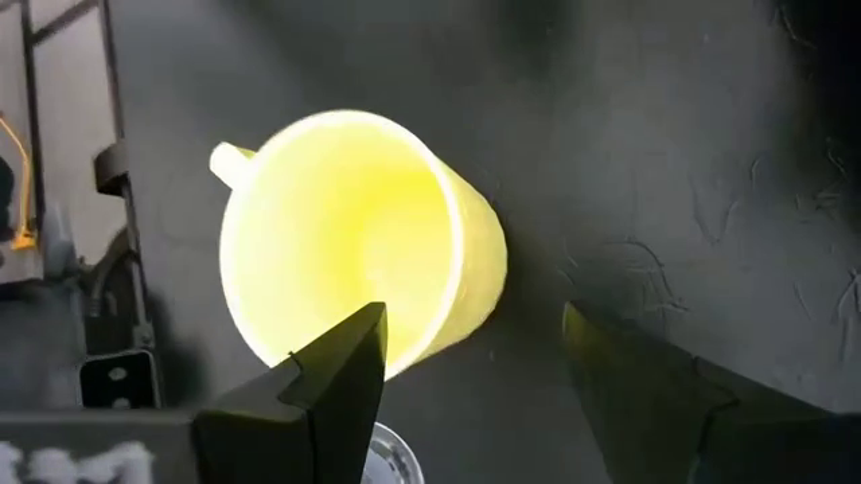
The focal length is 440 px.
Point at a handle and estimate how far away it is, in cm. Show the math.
Location: (232, 156)
Opposite edges: (224, 182), (235, 147)
Span in pixels = √((235 − 224)² + (182 − 147)²) = 37 px
True span ≈ 1.3 cm
Distance = focal length × true span / span in pixels = 440 × 1.3 / 37 = 15.5 cm
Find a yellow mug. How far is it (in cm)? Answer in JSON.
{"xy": [357, 227], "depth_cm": 19.5}
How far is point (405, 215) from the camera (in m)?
0.201
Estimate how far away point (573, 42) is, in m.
0.196
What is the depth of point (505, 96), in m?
0.206
